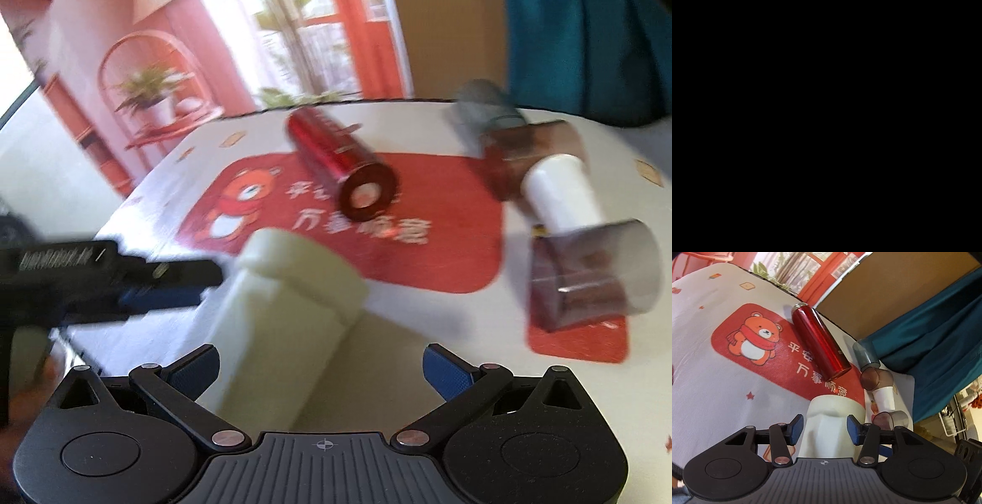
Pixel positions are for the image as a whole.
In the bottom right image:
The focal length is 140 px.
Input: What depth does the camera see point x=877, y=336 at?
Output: 50.8 centimetres.
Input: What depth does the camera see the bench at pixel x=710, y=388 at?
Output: 15.0 centimetres.
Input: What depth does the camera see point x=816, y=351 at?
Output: 28.6 centimetres.
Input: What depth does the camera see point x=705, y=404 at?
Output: 13.6 centimetres.
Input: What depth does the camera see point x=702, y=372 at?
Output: 14.7 centimetres.
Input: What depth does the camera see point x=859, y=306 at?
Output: 52.4 centimetres.
